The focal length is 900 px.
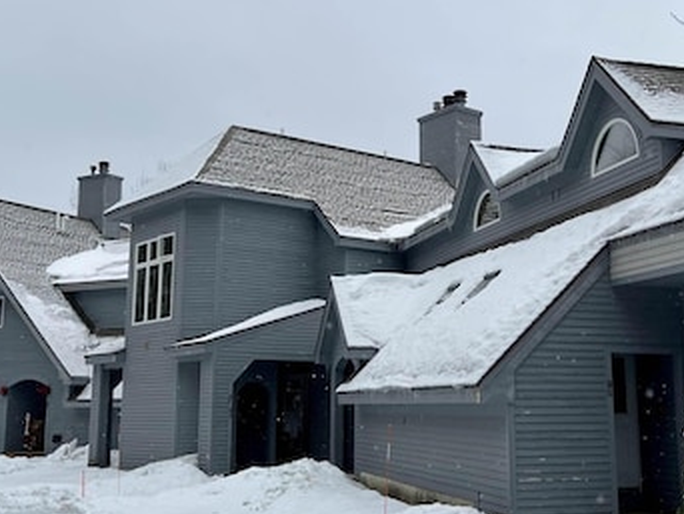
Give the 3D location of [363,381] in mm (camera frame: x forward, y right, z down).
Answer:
(16073, 385, 2201)

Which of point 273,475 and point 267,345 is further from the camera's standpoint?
point 267,345

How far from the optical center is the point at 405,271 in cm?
2315

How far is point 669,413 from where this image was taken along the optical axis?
12712mm

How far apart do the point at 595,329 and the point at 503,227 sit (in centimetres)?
599

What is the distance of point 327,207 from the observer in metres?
22.9

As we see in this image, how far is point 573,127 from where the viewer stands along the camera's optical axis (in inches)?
586

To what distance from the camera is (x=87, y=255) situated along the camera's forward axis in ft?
107

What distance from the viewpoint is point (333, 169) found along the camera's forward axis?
25.3m

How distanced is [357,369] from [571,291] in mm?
7666

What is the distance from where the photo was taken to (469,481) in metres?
12.9

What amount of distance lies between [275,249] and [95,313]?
32.1 ft

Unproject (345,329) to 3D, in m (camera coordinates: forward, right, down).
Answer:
(17.94, 0.07, 1.43)

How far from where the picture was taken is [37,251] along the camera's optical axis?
104 ft

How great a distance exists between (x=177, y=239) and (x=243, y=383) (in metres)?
3.78

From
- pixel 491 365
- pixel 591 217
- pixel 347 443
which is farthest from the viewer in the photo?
pixel 347 443

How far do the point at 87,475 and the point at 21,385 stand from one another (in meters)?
8.95

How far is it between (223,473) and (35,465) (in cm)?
749

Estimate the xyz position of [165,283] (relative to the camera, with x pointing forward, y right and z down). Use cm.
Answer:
(2233, -429, 63)

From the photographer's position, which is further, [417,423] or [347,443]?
[347,443]

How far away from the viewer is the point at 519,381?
11740mm

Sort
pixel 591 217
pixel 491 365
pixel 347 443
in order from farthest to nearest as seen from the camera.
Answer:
pixel 347 443, pixel 591 217, pixel 491 365

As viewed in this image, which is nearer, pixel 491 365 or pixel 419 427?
pixel 491 365
